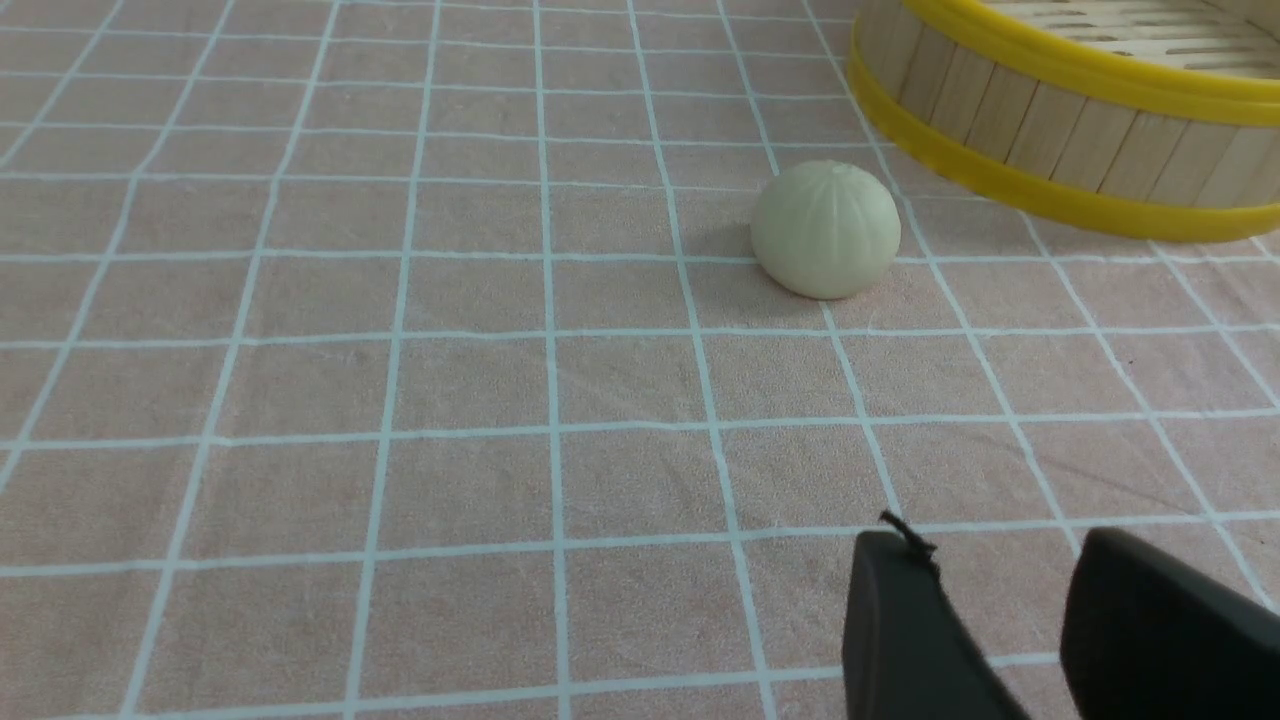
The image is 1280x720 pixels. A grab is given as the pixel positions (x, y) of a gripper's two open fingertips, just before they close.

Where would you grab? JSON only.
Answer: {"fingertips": [[713, 243], [922, 254]]}

